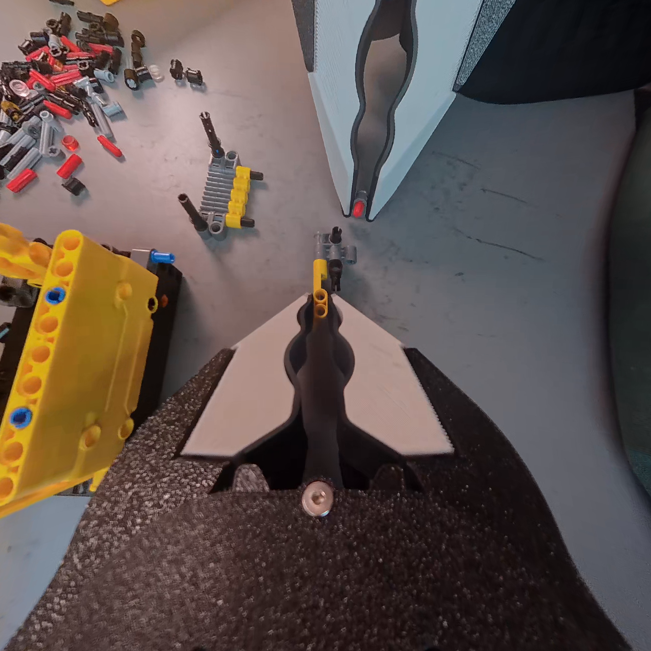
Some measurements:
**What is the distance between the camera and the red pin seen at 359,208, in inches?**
The camera is 5.9 in from the red pin seen at 359,208.

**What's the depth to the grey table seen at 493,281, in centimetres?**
It's about 16.5 cm away.

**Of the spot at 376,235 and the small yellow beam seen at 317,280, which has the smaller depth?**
the small yellow beam seen at 317,280

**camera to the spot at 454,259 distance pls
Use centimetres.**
Approximately 16.7 cm.

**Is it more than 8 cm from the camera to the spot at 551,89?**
Yep

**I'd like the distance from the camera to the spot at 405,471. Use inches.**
I'd say 2.4 in.

